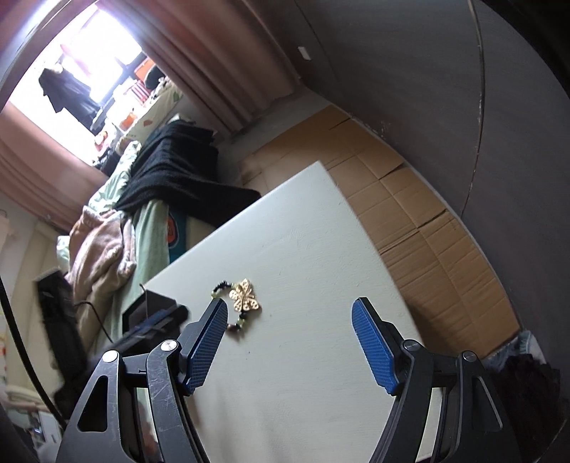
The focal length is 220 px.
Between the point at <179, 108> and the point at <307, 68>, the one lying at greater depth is the point at <179, 108>.
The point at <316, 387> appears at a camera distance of 16.9 cm.
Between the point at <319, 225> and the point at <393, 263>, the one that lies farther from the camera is the point at <393, 263>.
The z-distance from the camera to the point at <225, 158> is 137.1 cm.
